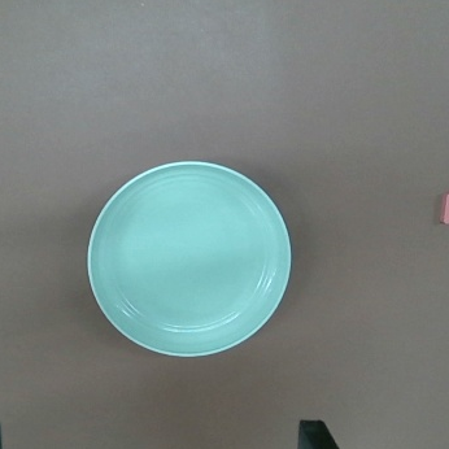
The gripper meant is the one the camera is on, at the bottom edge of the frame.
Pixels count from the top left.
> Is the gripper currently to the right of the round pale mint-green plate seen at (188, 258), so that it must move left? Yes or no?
no
